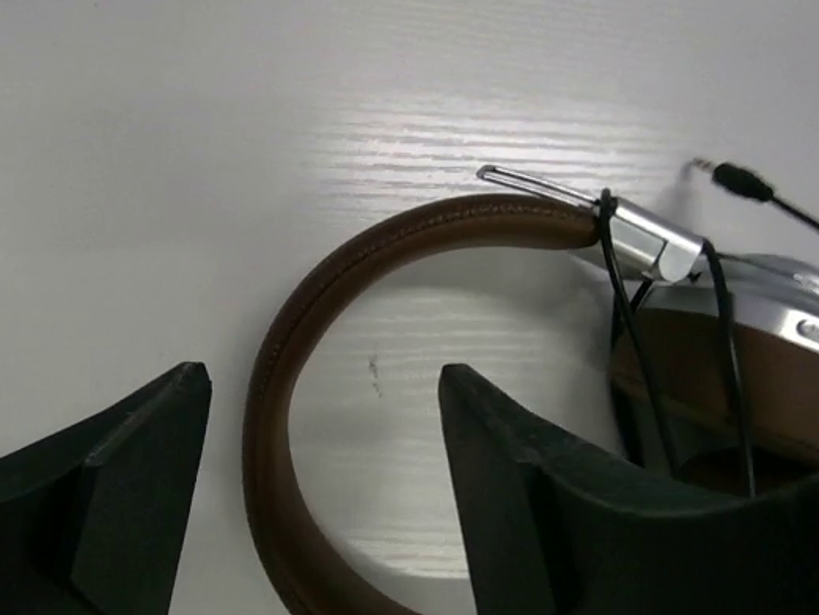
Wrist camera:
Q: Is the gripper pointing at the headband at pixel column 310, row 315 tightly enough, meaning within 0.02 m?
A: yes
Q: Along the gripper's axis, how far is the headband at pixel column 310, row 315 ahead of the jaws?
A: 2.3 cm
